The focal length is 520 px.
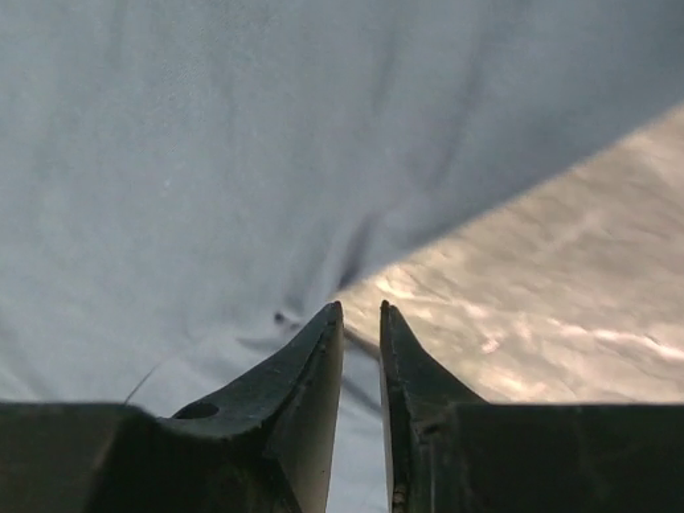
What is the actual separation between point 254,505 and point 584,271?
5.64 inches

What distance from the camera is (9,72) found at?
0.580 ft

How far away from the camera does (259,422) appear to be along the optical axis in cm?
6.8

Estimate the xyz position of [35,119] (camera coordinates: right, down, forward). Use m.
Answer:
(-0.107, -0.048, 0.188)

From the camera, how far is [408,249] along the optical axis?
0.181 meters

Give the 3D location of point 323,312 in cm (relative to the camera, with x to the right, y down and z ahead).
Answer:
(-0.5, 1.5, 13.7)

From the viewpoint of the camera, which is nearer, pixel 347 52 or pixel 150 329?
pixel 347 52

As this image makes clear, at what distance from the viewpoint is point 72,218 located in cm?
21.8

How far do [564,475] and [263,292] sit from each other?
0.630 feet

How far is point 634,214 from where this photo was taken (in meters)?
0.149

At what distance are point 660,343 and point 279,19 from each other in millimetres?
167

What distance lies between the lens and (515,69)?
132mm

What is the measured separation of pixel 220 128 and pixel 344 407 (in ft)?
0.500

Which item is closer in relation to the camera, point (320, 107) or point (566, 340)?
point (320, 107)

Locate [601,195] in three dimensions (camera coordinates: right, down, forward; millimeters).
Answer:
(76, -18, 148)

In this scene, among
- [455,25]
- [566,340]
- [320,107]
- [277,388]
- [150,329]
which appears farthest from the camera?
[150,329]

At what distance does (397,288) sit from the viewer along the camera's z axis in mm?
195

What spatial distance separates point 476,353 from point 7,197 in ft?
0.661

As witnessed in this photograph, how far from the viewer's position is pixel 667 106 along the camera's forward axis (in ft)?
0.416

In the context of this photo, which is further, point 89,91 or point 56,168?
point 56,168

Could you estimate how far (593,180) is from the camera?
0.145 meters

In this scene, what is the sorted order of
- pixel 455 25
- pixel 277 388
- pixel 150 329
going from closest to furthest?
pixel 277 388 < pixel 455 25 < pixel 150 329

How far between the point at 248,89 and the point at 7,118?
0.097 metres
